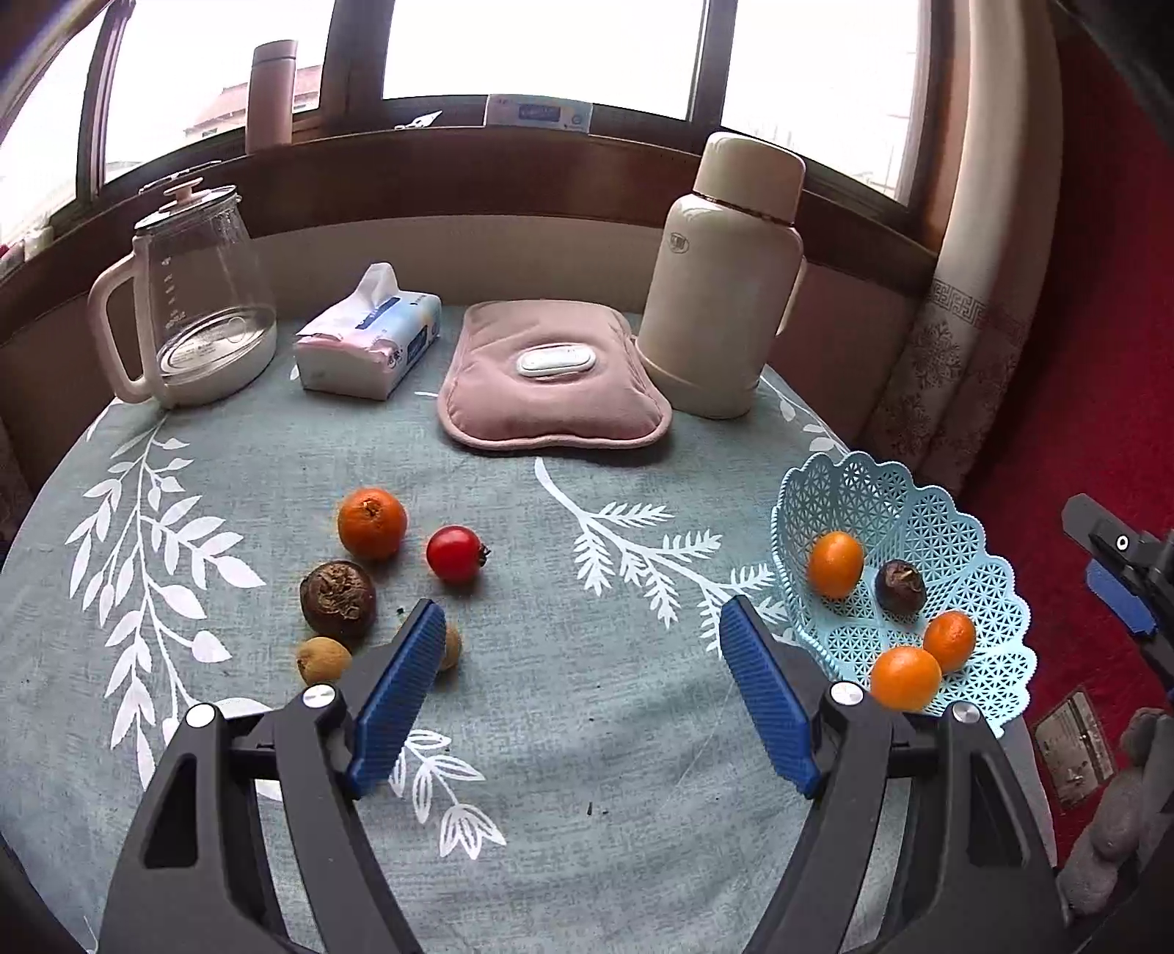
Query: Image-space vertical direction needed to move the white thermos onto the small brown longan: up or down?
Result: Down
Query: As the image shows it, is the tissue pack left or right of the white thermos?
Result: Left
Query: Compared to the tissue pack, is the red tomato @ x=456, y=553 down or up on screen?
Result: Down
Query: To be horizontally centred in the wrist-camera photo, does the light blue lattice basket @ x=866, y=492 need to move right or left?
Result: Left
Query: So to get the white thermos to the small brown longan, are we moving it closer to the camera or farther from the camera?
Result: Closer
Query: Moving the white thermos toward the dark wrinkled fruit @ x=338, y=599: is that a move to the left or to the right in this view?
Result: Left
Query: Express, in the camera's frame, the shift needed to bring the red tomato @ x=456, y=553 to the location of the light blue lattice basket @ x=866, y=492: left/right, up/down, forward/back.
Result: Right: 26.9 centimeters, up: 2.9 centimeters, forward: 6.3 centimeters
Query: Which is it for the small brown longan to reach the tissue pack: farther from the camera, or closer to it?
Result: Farther
